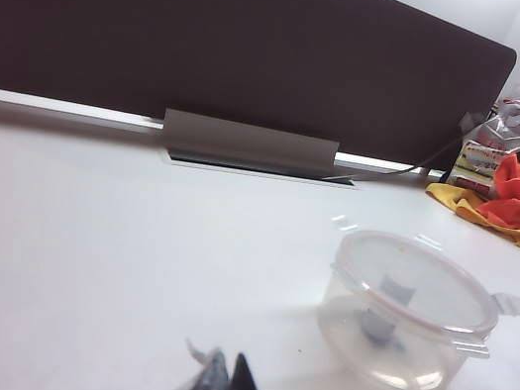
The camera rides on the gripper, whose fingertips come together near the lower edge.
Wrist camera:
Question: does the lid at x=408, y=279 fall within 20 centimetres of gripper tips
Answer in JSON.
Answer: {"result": false}

